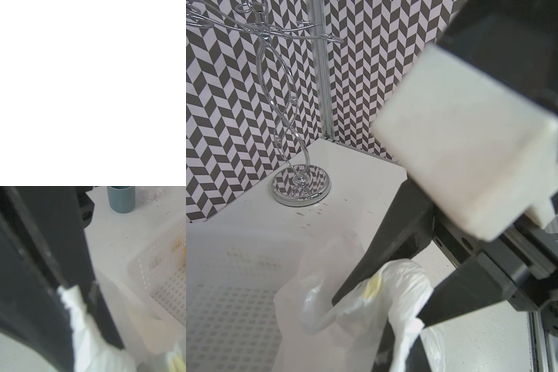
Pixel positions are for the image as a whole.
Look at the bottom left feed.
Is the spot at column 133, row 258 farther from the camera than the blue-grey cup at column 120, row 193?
No.
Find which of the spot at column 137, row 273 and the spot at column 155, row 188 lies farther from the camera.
The spot at column 155, row 188.
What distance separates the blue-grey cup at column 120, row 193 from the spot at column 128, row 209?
About 5.7 cm.
